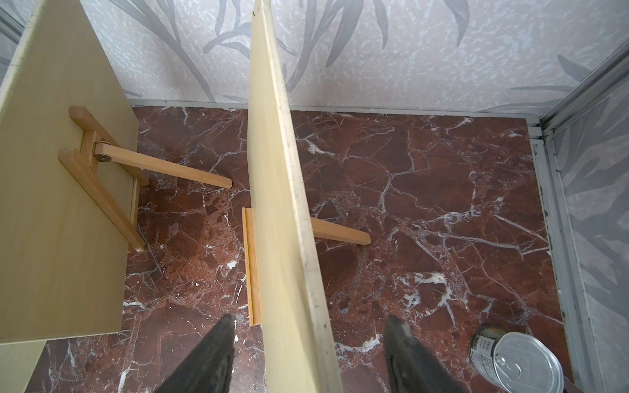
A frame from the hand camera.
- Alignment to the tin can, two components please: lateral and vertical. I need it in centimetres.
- right 26.7 centimeters and down 21.8 centimeters
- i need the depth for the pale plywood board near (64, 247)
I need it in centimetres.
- 27.8 centimeters
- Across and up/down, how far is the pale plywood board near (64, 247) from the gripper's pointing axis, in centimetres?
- left 30.9 centimeters and down 8.9 centimeters
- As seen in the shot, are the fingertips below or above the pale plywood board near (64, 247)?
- below
